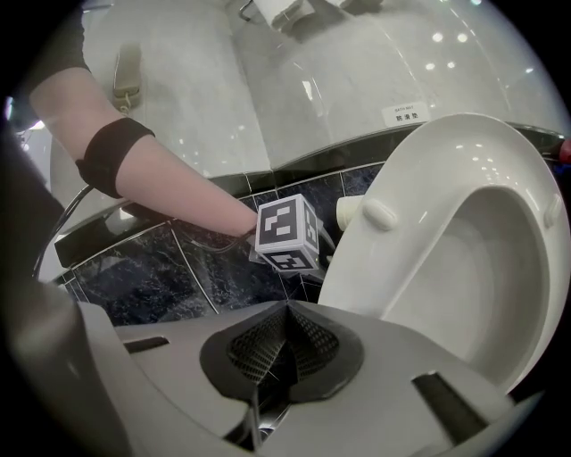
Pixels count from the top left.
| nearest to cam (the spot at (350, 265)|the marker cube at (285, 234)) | spot at (350, 265) |
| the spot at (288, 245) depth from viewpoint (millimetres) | 153 |
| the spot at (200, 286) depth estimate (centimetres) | 27 |
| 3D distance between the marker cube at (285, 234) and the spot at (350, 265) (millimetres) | 79 |
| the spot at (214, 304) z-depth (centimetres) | 29 |
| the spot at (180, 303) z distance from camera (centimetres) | 23 |
